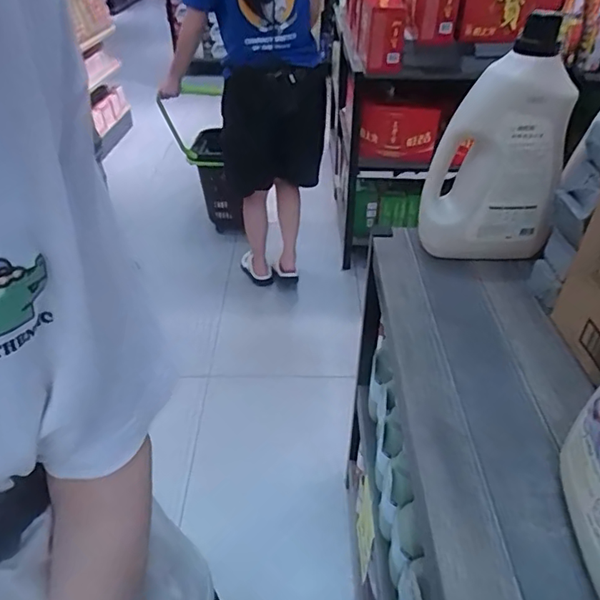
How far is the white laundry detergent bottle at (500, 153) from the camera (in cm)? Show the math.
Edge pixels: (531, 12), (478, 259)
True size: about 39.1 cm
Size in pixels = sqrt((531 - 478)^2 + (259 - 12)^2) = 253 px
Focal length: about 510 px
Distance = focal length * true size / size in pixels = 510 * 39.1 / 253 = 78.8 cm
